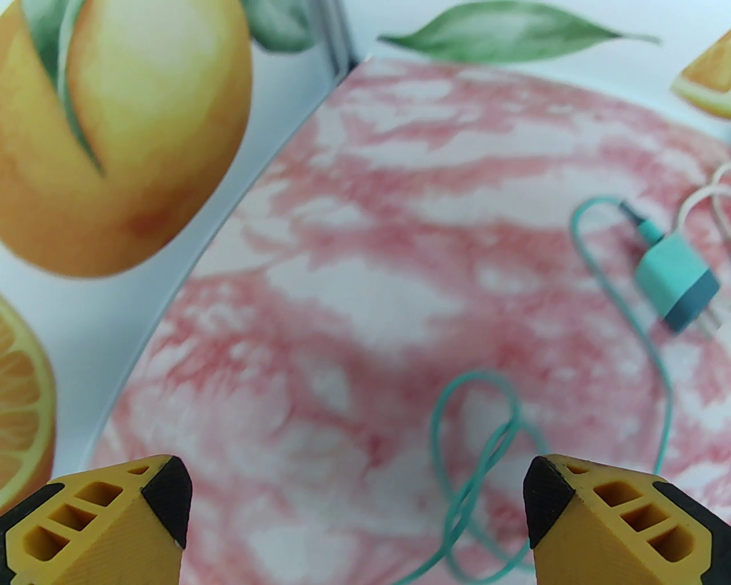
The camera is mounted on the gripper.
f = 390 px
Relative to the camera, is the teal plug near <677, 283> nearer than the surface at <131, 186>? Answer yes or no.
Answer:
Yes
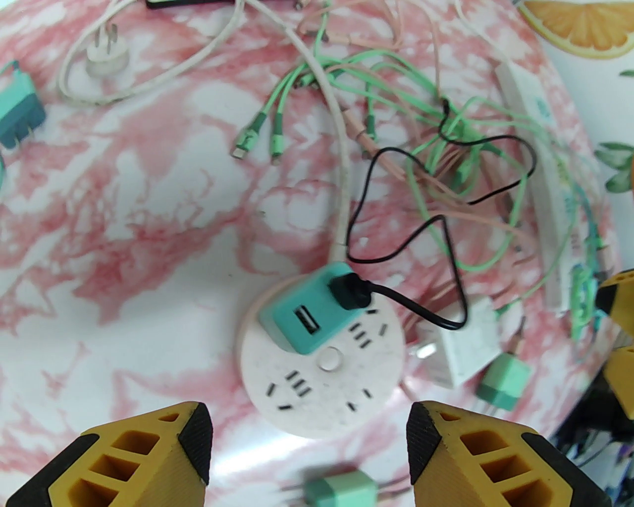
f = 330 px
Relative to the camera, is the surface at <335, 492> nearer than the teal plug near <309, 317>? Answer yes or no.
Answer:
No
